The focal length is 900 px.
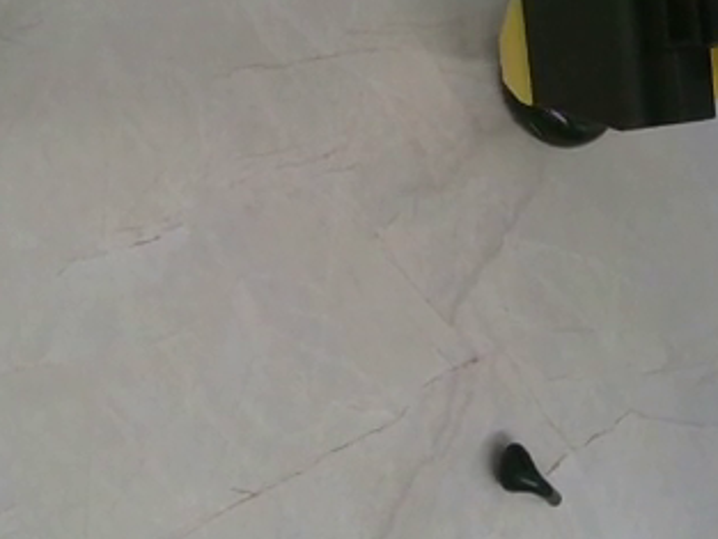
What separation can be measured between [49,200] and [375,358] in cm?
11.5

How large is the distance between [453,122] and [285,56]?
0.070 meters

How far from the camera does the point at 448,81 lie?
12.69 inches

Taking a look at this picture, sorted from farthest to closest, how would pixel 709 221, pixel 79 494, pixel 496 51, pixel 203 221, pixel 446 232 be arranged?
pixel 709 221 → pixel 496 51 → pixel 446 232 → pixel 203 221 → pixel 79 494

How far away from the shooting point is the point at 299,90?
28.5cm

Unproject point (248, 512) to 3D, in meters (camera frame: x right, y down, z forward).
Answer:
(-0.032, 0.071, 0.260)

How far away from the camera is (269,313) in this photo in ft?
0.889

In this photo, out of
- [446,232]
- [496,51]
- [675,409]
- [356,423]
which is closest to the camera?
[356,423]

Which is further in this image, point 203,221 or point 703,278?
point 703,278

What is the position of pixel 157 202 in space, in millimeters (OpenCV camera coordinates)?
(-58, -19, 252)

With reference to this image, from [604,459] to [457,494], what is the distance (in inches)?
2.91

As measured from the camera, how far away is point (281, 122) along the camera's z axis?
0.917 feet

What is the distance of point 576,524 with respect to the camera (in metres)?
0.340

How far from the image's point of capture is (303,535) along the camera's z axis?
10.66 inches

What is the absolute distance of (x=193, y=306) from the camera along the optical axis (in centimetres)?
25.6

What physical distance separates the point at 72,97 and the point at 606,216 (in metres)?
0.216

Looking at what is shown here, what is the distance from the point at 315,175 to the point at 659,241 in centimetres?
16.8

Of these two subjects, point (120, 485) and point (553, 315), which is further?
point (553, 315)

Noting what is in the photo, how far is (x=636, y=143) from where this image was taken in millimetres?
381

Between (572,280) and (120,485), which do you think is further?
(572,280)

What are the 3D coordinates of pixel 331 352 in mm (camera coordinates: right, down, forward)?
(-9, 26, 283)

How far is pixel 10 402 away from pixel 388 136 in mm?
150

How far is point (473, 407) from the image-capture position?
1.034ft
